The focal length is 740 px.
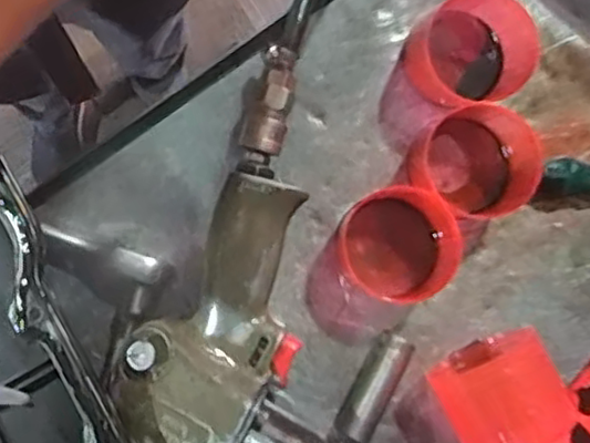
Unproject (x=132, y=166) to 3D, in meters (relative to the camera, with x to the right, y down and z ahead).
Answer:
(-0.103, -0.035, 0.457)

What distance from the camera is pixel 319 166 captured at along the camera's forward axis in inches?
18.57

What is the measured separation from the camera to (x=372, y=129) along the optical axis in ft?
1.555

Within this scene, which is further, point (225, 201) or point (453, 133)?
point (453, 133)

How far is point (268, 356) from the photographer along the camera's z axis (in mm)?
420

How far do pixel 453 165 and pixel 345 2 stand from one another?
12.5 centimetres

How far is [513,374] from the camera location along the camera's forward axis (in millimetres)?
451

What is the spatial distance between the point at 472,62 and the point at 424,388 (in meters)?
0.207

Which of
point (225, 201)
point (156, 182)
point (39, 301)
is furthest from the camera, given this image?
point (156, 182)

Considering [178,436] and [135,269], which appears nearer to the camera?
[178,436]

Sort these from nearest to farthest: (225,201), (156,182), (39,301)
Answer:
(39,301) → (225,201) → (156,182)

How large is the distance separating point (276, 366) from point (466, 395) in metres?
0.118

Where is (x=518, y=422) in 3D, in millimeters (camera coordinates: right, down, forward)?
(130, 117, 464)

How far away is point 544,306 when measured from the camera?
1.567 feet

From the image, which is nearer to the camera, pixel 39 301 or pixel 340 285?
pixel 39 301

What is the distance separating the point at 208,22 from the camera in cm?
132.7

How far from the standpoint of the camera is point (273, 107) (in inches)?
16.57

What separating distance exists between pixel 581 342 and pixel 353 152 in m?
0.179

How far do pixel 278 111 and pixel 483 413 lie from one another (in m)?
0.214

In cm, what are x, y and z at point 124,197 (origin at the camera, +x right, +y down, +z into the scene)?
(-10.8, -1.5, 45.8)

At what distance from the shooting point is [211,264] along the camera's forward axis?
0.418 metres

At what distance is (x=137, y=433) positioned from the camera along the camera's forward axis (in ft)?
1.307

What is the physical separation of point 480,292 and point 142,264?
21.1 centimetres
